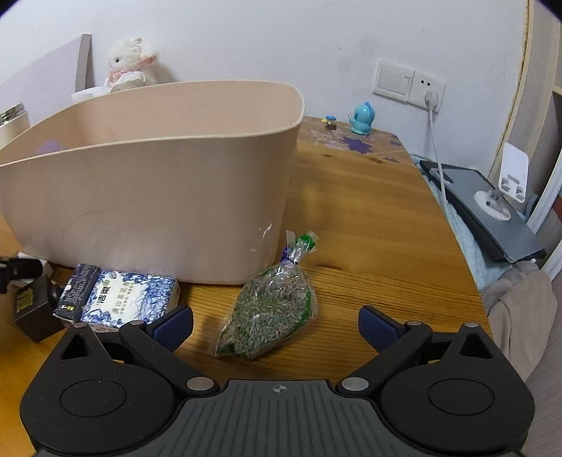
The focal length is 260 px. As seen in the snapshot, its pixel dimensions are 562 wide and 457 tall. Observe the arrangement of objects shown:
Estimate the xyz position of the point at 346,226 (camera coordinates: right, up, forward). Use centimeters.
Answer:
(6.9, 2.1, 26.3)

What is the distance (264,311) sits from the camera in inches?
5.79

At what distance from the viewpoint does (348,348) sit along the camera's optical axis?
0.165 metres

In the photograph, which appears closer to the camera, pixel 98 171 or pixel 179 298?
pixel 98 171

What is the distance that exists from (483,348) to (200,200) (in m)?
0.140

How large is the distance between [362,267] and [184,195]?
0.527ft

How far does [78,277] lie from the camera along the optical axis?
15.7cm

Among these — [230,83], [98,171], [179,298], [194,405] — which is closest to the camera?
[194,405]

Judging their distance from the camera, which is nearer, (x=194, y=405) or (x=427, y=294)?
(x=194, y=405)

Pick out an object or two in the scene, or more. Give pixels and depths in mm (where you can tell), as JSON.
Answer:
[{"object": "dark narrow box", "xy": [77, 291], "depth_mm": 148}, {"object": "large beige plastic bin", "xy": [158, 196], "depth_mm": 124}, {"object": "black cube box", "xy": [30, 309]}, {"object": "blue figurine", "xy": [363, 117], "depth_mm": 473}, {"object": "dark slab", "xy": [504, 235], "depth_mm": 353}, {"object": "blue-and-white tissue pack", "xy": [129, 299], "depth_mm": 152}]

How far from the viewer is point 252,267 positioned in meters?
0.175

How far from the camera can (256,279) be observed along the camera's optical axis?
173 mm

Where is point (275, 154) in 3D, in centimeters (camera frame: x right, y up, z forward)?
(-0.2, 4.4, 12.1)

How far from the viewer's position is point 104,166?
0.107m

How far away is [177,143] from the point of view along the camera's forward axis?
0.103 meters

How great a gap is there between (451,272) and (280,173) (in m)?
0.205

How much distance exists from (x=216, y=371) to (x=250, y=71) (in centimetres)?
60.6

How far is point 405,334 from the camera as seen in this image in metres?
0.081
